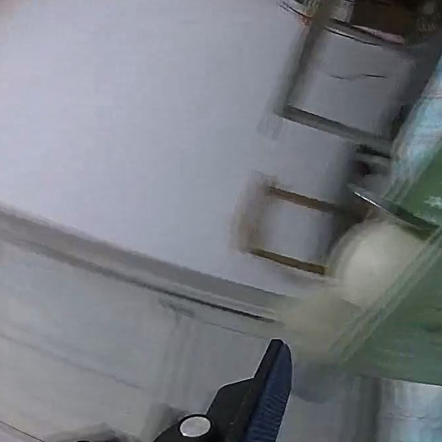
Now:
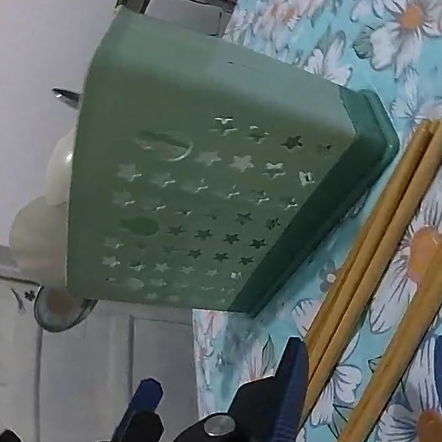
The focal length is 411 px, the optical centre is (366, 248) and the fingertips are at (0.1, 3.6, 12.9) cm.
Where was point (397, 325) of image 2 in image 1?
out of view
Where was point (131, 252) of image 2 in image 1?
[414, 346]
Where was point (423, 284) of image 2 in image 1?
out of view
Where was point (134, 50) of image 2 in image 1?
out of view
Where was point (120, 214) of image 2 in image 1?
[423, 319]
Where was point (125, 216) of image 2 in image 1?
[425, 321]
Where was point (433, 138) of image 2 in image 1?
out of view
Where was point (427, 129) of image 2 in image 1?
out of view
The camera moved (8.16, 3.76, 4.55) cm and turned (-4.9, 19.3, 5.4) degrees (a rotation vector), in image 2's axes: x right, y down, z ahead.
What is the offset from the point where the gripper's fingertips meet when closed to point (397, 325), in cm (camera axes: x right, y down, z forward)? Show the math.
In image 1: out of view, so can't triangulate
Depth by eye ≈ 16.8 cm
Right of the camera = (x - centre x) * depth / focal length = (397 - 366) * 16.8 / 411 = 1.3 cm
Down from the camera = (y - centre y) * depth / focal length = (325 - 248) * 16.8 / 411 = 3.1 cm
Offset = (right, down, depth) - fingertips = (1.3, 3.1, 16.8) - (0.1, 3.6, 12.9) = (1.2, -0.5, 3.9) cm
Would closing now pinch that exact spot? no
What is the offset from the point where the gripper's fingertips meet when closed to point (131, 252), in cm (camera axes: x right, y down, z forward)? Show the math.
In image 1: (414, 346)
Lens distortion: too large to triangulate
Depth by eye ≈ 20.2 cm
Right of the camera ≈ -13.1 cm
Down from the camera ≈ 0.2 cm
Offset = (right, down, depth) - fingertips = (-13.1, 0.2, 20.2) - (0.1, 3.6, 12.9) = (-13.2, -3.4, 7.3) cm
Would closing now pinch that exact spot? no
